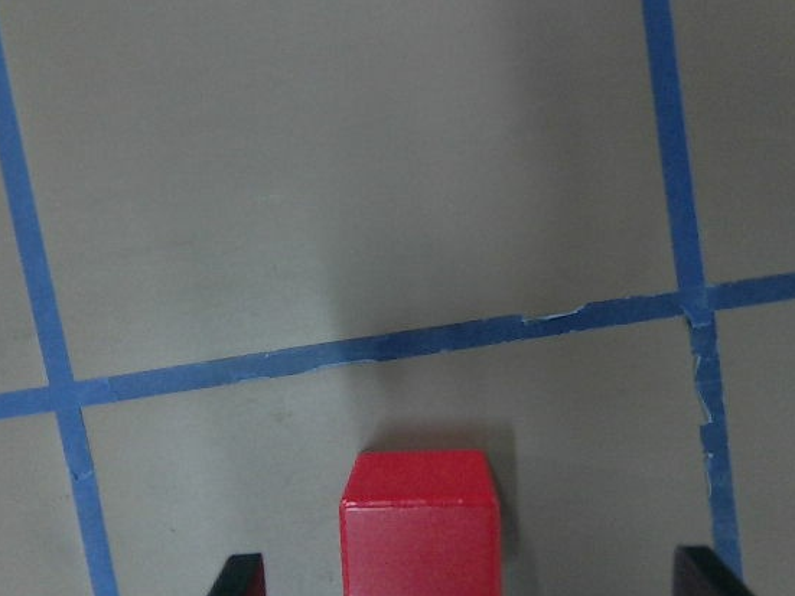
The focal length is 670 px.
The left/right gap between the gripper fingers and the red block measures 1.1 cm left.
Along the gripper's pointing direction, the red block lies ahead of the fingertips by 4.3 cm.
